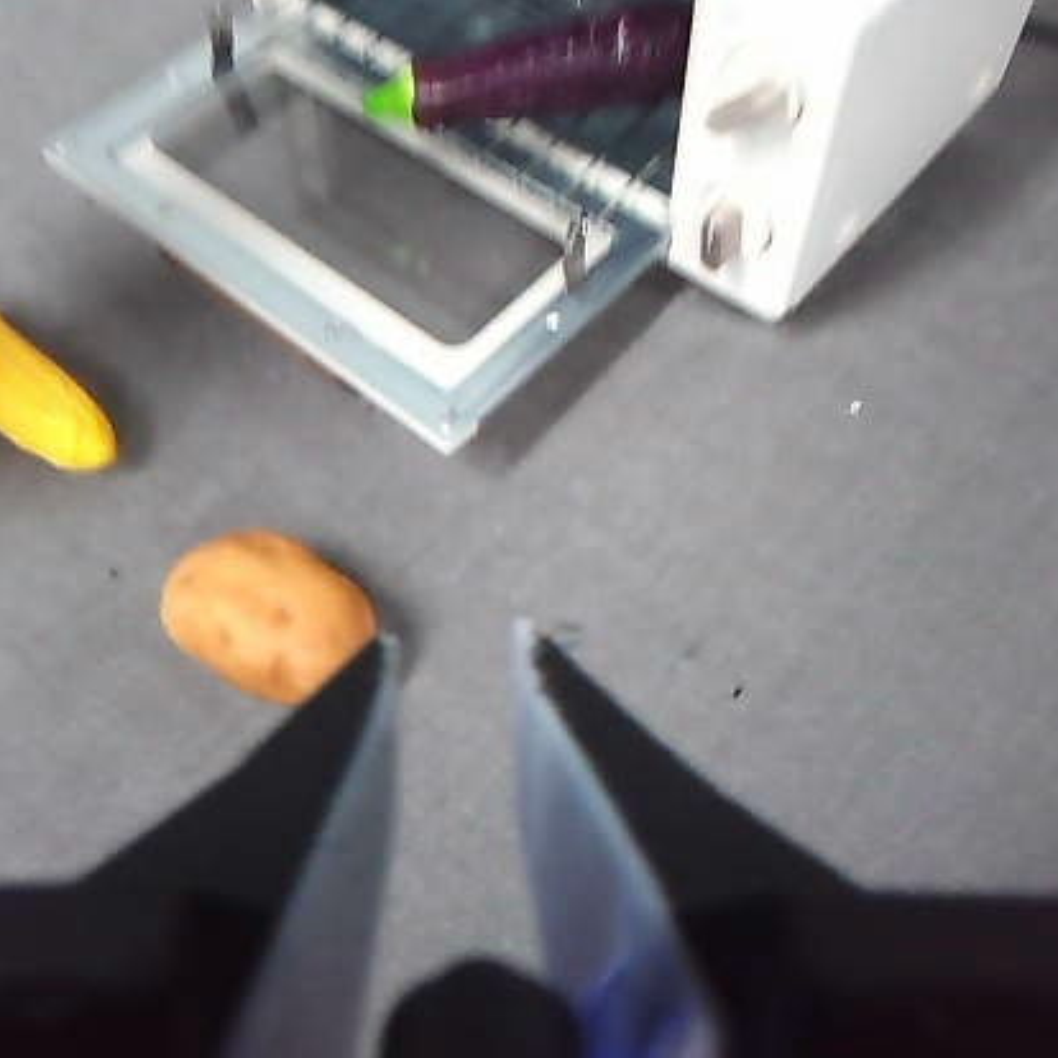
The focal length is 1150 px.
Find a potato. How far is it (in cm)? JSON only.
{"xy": [267, 614], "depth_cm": 44.8}
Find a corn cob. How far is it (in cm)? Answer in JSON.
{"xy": [6, 379], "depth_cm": 53.4}
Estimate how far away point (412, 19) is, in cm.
67.3
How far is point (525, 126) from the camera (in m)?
0.596
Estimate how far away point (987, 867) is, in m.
0.435
